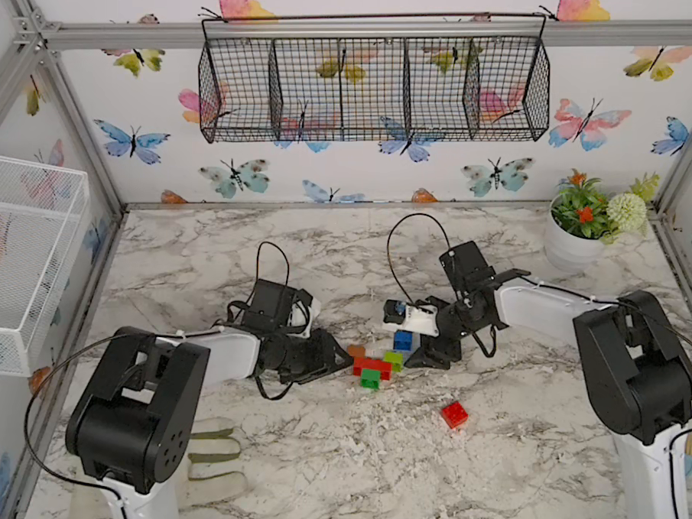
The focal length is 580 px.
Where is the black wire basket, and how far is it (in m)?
(287, 78), 1.002 m
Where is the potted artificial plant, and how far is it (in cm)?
(584, 216), 100.3 cm
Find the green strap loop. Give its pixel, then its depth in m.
(208, 456), 0.890 m
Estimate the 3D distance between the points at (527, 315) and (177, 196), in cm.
85.1
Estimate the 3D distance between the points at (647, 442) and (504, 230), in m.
0.657
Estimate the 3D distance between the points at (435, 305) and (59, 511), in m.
0.644
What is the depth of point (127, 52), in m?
1.002
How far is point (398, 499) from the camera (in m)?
0.854
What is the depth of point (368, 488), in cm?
86.4
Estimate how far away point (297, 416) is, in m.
0.935
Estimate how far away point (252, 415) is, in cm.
93.6
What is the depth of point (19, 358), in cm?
65.3
